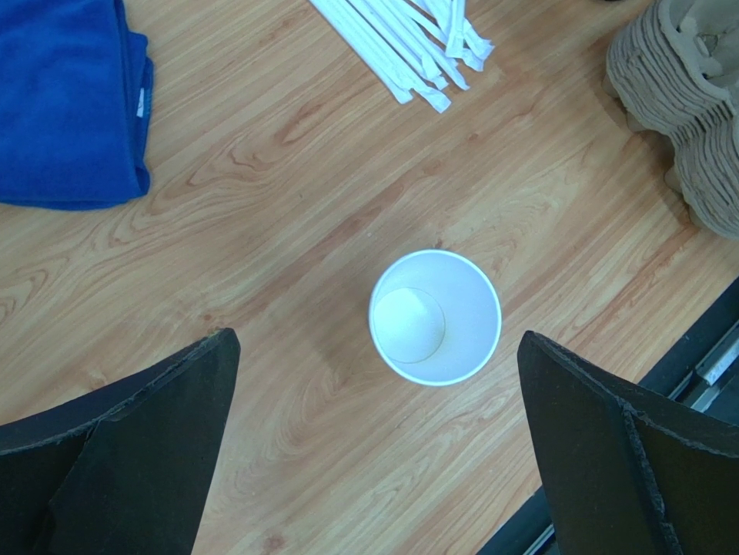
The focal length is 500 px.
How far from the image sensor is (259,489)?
1.241 ft

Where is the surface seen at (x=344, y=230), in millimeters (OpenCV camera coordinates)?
(-21, -39, 420)

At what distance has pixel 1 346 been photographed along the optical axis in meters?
0.370

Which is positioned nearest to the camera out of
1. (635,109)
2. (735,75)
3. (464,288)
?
(464,288)

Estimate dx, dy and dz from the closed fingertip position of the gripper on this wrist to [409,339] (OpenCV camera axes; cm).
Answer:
(3.0, 3.0, 26.0)

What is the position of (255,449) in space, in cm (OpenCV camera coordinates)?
(-8.7, 13.2, 38.2)

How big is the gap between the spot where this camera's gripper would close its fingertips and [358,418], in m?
0.264

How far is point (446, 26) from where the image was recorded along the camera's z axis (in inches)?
17.87

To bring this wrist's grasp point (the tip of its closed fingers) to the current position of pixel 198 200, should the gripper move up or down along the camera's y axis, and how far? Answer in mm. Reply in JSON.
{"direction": "up", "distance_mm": 83}

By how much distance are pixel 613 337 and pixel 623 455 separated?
1.292ft

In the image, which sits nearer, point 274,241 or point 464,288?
point 464,288

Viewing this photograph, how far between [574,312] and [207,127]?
0.352 metres

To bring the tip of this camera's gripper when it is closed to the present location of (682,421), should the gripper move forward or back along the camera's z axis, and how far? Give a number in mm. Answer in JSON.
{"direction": "back", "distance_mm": 66}

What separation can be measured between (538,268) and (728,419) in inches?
8.64

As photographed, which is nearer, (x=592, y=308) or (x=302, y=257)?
(x=302, y=257)

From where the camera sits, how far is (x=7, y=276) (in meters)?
0.378

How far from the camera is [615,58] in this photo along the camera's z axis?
42.3 cm

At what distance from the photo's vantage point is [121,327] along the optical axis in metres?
0.383

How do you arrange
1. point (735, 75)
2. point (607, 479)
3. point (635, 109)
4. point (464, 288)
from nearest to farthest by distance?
1. point (607, 479)
2. point (464, 288)
3. point (735, 75)
4. point (635, 109)

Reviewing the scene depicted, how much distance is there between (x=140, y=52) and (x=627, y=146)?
0.439 m

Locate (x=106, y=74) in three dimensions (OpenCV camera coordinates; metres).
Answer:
(-0.200, -0.155, 0.383)

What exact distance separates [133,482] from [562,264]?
416 mm

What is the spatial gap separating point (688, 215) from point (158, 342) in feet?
1.596

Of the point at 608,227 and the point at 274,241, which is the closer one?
the point at 274,241

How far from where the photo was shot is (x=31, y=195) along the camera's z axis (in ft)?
1.202

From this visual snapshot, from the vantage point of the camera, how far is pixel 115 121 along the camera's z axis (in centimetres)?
37.4

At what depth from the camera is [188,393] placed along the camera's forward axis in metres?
0.113
